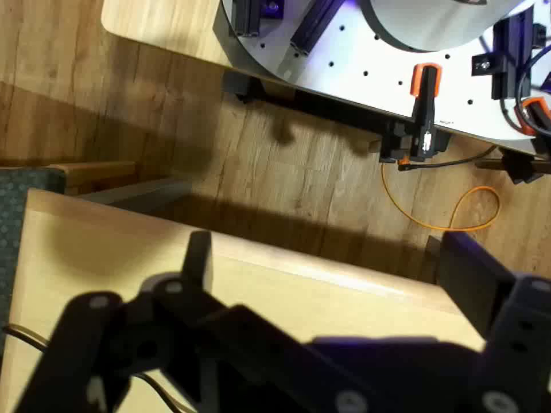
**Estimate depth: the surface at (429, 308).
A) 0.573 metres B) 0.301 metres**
A)

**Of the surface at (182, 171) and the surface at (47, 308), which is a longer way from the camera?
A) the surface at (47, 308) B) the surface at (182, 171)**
B)

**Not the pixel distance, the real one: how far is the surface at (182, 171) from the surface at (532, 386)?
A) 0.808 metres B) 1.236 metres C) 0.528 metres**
B)

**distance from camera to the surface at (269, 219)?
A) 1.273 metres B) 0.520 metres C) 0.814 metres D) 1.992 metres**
A)

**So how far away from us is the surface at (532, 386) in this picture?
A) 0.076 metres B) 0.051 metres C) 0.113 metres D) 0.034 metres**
A)

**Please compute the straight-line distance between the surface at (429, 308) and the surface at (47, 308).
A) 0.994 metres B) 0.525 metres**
B)

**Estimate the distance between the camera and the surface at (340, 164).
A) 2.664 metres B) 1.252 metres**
B)

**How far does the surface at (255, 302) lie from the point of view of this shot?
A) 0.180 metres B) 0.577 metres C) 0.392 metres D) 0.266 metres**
B)

